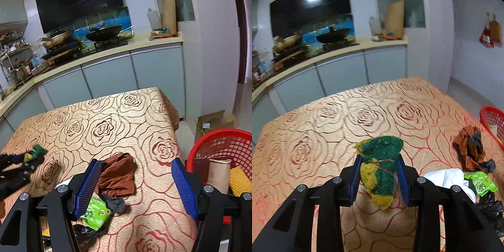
Query: What is the depth value of point 203,232?
Result: The camera is 42 millimetres from point 203,232.
Query: distance from camera to point 240,117?
Result: Around 1094 millimetres.
Query: Depth to point 139,22, please.
Result: Somewhere near 1168 millimetres.
Query: I'd like the distance from the camera to point 196,79.
Result: Looks like 829 millimetres.
Query: Can you estimate how far point 172,74 is from point 203,232?
Result: approx 1090 millimetres
Query: Ranking point 103,110 and point 172,74 by distance from the camera, which comes out farther?
Result: point 172,74
Query: Could you work out the distance between point 196,79 and point 103,110?
Result: Around 720 millimetres, point to point.
Query: Depth to point 121,149, please.
Result: 288 millimetres, roughly.
